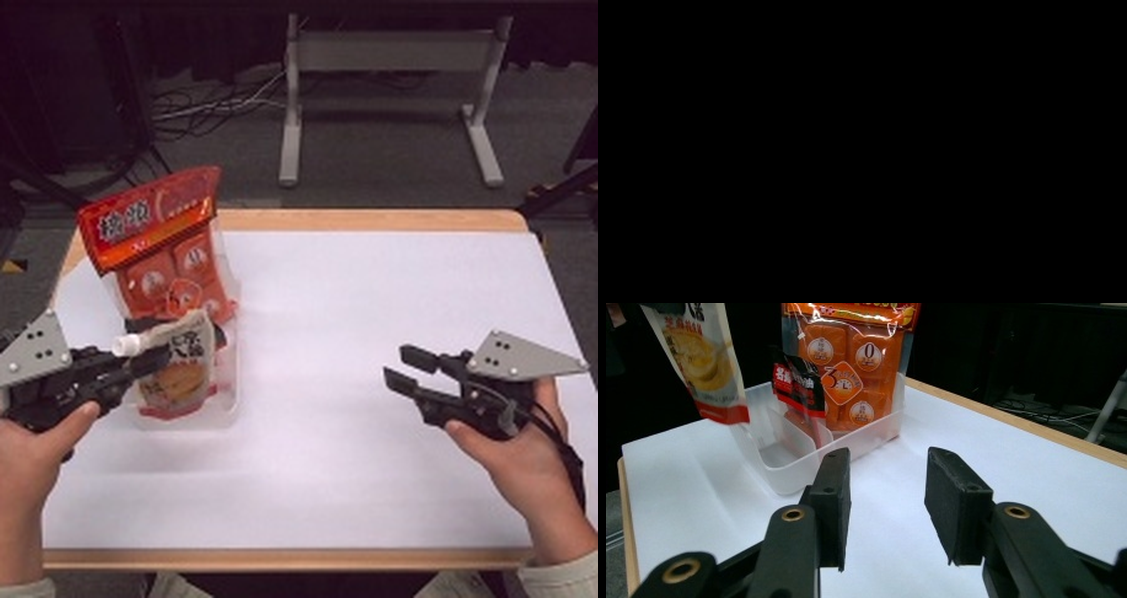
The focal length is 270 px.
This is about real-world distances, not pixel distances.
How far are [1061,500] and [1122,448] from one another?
1675mm

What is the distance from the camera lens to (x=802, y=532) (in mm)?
61

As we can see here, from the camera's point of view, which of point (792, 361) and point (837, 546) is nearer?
point (837, 546)

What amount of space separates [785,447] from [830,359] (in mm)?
145

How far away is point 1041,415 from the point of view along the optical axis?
1790 mm

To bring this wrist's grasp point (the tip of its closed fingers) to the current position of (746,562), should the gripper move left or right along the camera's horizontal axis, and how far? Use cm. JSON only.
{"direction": "left", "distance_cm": 3.7}

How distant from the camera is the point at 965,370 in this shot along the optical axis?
1.618 m

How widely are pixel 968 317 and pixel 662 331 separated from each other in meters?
1.578

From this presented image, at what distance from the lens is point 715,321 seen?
0.204 m

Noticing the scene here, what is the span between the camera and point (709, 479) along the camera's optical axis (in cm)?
35.5

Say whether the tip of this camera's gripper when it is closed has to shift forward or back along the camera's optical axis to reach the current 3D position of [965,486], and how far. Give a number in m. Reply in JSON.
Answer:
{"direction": "back", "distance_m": 0.039}

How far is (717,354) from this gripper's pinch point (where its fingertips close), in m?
0.194

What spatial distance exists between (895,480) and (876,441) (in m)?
0.072

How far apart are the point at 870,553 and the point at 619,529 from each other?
1378 millimetres

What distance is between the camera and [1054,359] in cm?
177.9

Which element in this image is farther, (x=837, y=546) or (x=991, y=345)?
(x=991, y=345)

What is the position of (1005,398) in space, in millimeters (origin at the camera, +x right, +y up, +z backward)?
(1058, 405, -2016)

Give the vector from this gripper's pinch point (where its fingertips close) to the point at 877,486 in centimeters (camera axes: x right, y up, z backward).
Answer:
(0.7, -3.6, -22.1)

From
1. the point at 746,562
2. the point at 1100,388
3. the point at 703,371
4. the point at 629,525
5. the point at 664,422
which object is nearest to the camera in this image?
the point at 746,562

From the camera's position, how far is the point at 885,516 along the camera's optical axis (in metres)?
0.294

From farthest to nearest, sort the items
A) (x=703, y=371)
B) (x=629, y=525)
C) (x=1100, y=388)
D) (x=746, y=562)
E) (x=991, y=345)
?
(x=1100, y=388)
(x=991, y=345)
(x=629, y=525)
(x=703, y=371)
(x=746, y=562)

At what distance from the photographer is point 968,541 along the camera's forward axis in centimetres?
7.5

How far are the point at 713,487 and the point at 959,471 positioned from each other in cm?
34.4

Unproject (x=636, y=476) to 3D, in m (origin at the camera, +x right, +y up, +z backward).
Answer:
(-0.314, -0.035, -0.362)

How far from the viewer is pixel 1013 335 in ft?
4.866

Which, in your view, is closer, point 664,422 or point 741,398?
point 741,398

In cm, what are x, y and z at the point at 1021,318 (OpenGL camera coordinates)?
(85.7, 72.9, -144.7)
